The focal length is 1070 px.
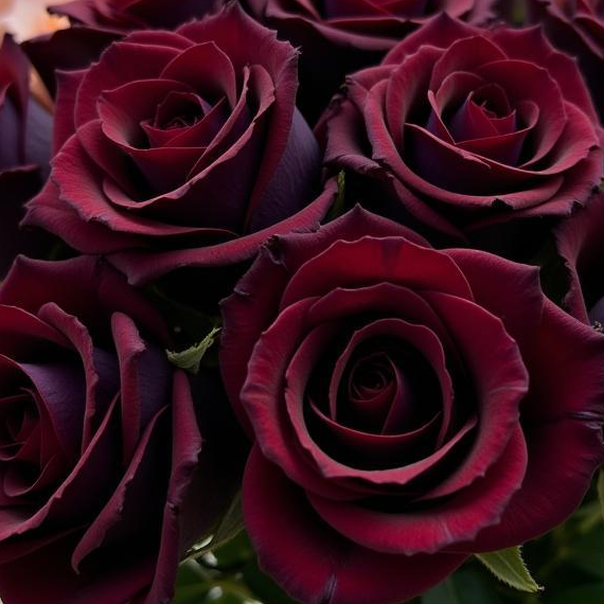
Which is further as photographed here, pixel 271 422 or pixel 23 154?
pixel 23 154

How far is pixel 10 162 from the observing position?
0.36 metres

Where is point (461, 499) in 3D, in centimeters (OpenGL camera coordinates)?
(4, -4, -24)

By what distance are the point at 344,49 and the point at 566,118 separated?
0.25 feet

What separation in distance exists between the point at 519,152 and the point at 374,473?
109mm

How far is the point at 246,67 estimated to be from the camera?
30 centimetres

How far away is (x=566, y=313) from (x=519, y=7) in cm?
19

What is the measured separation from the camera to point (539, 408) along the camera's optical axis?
262 mm

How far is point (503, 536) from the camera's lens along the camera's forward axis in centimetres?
24

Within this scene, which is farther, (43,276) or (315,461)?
(43,276)

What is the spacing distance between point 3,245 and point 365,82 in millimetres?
133

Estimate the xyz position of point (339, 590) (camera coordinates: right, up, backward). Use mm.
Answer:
(9, -66, -245)

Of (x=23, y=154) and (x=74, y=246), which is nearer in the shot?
(x=74, y=246)

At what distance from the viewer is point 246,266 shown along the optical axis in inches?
11.6

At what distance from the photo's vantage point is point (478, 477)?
24 cm

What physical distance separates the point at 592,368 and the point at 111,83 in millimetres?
159

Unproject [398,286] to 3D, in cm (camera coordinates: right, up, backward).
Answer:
(2, 0, -26)

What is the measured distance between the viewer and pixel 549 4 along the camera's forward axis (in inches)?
14.1

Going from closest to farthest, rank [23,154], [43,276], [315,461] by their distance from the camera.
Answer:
[315,461], [43,276], [23,154]

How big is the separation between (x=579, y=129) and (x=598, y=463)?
3.9 inches

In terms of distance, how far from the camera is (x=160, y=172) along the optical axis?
0.29 meters

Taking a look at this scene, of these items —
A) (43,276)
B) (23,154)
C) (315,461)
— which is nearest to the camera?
(315,461)

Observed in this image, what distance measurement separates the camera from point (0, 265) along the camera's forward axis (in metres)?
0.36
